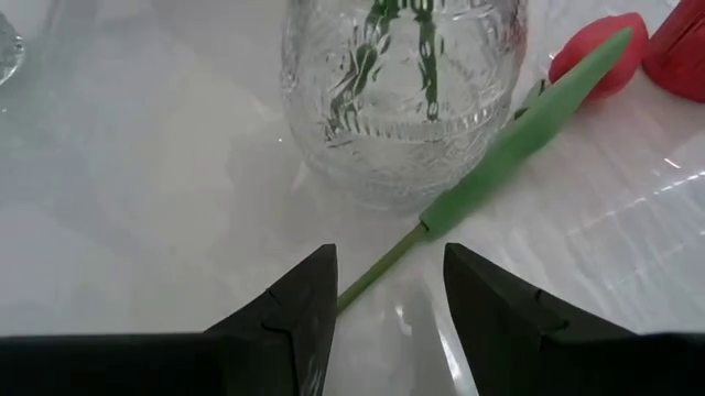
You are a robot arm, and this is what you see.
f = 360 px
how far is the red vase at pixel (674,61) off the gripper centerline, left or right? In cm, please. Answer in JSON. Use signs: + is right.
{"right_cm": 14.6}
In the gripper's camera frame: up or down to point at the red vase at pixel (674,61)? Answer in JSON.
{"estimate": "up"}
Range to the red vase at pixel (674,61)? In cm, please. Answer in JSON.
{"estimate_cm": 17.5}
